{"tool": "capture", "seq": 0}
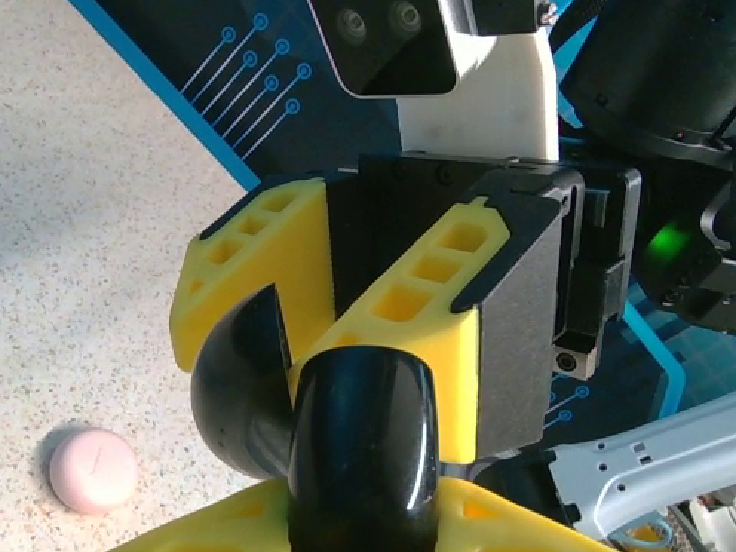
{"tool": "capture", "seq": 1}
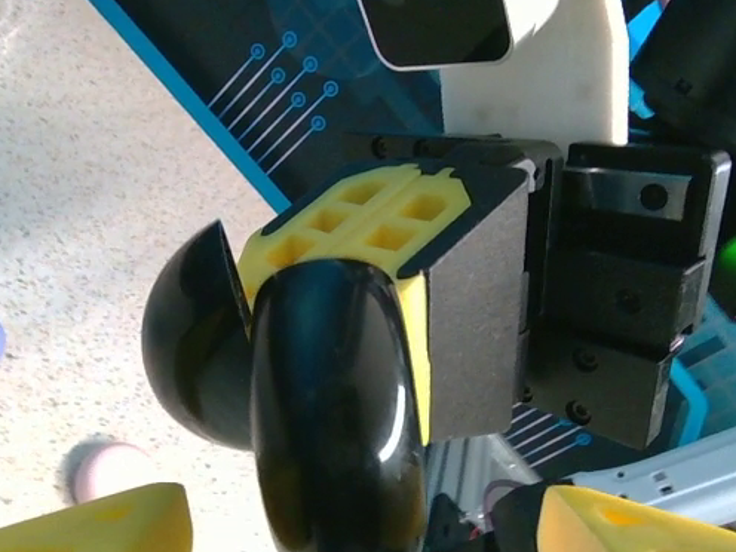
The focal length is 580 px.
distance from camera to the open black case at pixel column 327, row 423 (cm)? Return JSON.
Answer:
{"estimate_cm": 6.0}
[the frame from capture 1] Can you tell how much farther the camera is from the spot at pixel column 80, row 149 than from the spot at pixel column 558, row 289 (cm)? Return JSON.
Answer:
{"estimate_cm": 34.8}
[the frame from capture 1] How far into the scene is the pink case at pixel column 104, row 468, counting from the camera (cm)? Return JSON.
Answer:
{"estimate_cm": 31.3}
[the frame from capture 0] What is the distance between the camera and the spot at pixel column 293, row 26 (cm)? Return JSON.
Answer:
{"estimate_cm": 66.6}
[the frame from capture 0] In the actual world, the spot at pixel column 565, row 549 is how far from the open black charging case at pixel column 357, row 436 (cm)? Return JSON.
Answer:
{"estimate_cm": 2.8}
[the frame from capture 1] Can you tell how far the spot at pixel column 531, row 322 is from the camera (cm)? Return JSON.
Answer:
{"estimate_cm": 14.4}
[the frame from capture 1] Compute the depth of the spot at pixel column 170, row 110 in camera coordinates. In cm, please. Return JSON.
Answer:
{"estimate_cm": 63.9}
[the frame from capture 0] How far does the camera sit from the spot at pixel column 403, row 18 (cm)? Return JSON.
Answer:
{"estimate_cm": 14.8}
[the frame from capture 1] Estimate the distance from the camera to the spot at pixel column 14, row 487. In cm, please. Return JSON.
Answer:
{"estimate_cm": 28.9}
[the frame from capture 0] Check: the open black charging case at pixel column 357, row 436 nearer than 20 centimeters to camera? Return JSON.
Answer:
{"estimate": true}
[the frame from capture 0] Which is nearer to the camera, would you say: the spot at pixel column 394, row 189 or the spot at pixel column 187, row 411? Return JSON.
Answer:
{"estimate": "spot at pixel column 394, row 189"}
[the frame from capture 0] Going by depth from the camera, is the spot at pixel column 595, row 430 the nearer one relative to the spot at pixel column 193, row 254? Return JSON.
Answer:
{"estimate": false}
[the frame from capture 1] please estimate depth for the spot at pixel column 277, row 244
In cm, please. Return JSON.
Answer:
{"estimate_cm": 12.6}
